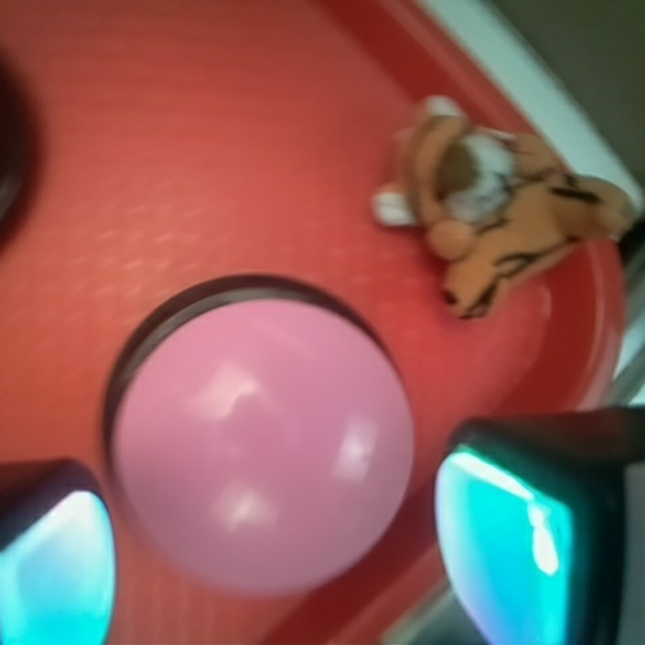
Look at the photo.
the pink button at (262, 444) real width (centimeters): 7.0
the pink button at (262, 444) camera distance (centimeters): 10.2
